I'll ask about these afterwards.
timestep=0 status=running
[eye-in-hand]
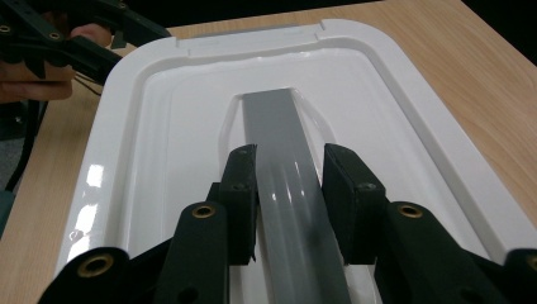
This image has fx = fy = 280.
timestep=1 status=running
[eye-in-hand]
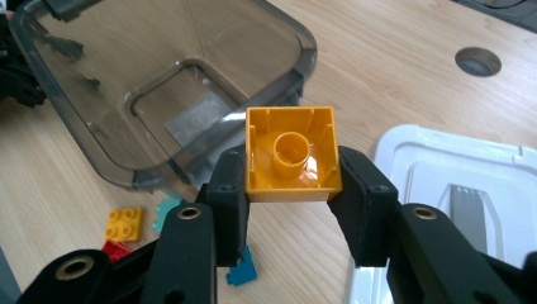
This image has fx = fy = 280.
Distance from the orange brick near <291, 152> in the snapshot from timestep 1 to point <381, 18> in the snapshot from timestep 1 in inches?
13.9

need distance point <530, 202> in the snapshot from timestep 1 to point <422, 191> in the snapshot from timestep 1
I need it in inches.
3.6

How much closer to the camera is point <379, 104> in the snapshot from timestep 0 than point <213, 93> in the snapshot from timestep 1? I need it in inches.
8.1

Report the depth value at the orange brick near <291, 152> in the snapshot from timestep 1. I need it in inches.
4.3

